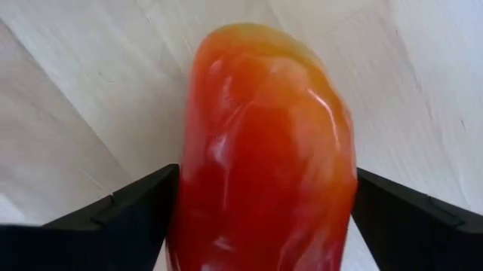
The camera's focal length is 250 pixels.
gripper aim correction toward the big red fruit at pixel (263,150): 0.2 inches to the left and 1.1 inches up
